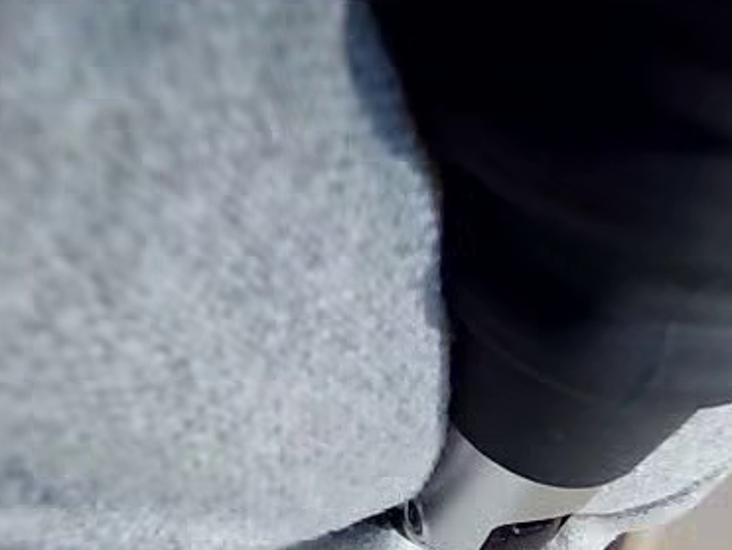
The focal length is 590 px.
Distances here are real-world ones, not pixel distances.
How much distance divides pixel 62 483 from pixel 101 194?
0.105ft

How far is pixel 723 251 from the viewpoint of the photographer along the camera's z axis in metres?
0.064

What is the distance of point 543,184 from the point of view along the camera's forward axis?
0.069 m

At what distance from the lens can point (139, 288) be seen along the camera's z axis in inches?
2.78

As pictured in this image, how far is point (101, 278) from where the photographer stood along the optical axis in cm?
6.9

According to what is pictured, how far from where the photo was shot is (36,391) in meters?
0.067

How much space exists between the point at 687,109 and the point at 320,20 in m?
0.036

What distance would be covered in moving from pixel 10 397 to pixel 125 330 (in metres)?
0.013

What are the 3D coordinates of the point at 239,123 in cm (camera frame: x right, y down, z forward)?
(-1.3, -1.6, 7.1)

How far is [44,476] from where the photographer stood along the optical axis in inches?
2.62

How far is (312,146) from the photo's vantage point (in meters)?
0.075

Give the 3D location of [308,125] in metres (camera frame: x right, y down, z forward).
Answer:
(-0.006, -0.017, 0.073)

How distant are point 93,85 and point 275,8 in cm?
1.9

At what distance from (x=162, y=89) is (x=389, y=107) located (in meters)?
0.024

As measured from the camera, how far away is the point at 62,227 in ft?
0.216

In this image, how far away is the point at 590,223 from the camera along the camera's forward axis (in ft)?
0.225

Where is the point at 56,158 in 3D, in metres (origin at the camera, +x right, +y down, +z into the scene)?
(-0.030, -0.011, 0.065)

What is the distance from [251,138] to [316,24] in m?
0.015
